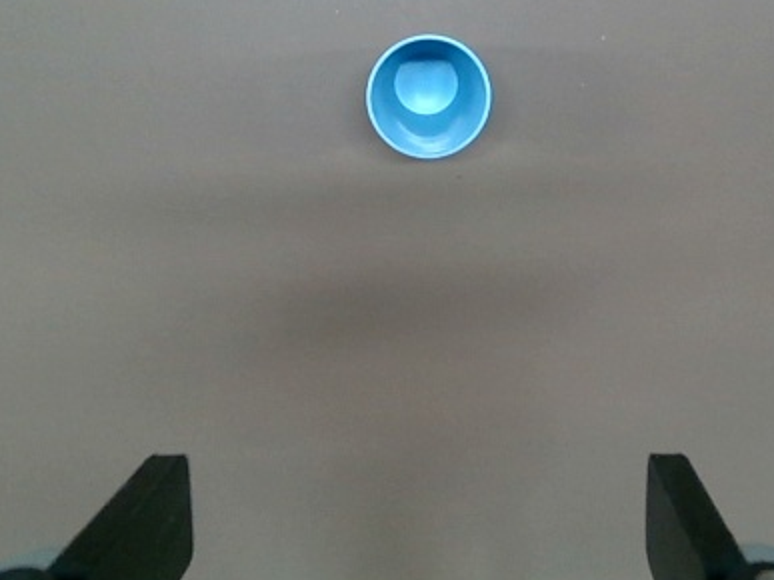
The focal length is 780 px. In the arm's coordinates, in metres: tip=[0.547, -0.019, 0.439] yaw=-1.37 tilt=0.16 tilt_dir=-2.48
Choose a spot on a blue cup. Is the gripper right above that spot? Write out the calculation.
Blue cup: pixel (431, 85)
Where the gripper would land: (414, 129)
Gap right in the picture ≈ 0.014 m
Gap up in the picture ≈ 0.033 m
Picture right, in the arm's axes = (cos(yaw), sin(yaw)) = (cos(-1.37), sin(-1.37)) = (0.199, -0.980)
Picture up, in the arm's axes = (-sin(yaw), cos(yaw)) = (0.980, 0.199)
Move = gap right × picture right + gap up × picture up = 0.014 × (0.199, -0.980) + 0.033 × (0.980, 0.199) = (0.035, -0.007) m
Target = tip + move = (0.547, -0.019) + (0.035, -0.007) = (0.582, -0.026) m
Length of the move = √(0.035² + (-0.007)²) = 0.036 m
Lined up (within 0.02 m)? 0.036 ≥ 0.02, so no
